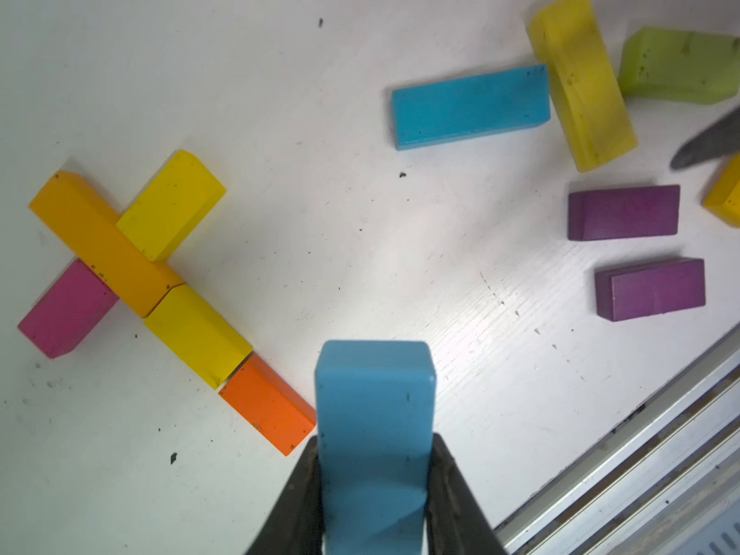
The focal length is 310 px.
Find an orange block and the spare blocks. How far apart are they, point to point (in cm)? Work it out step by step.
Orange block: pixel (267, 406), depth ≈ 20.2 cm
Spare blocks: pixel (622, 212), depth ≈ 18.8 cm
Offset across the image ≈ 24.8 cm
Depth offset = 20.2 − 18.8 = 1.4 cm
Straight-line distance = √(offset across the image² + depth offset²) = √(24.8² + 1.4²) = 24.8 cm
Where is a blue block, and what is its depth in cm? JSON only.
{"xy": [373, 423], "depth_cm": 7.7}
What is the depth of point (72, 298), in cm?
19.4
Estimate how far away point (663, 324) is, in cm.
21.2
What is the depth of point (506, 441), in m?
0.222
